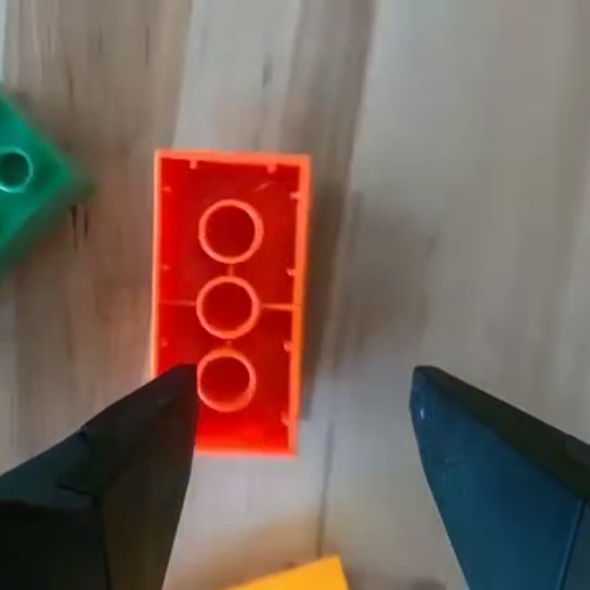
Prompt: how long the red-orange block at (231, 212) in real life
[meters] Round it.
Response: 0.06

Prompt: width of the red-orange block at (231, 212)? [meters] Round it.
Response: 0.03

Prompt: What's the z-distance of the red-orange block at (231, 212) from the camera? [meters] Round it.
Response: 0.11

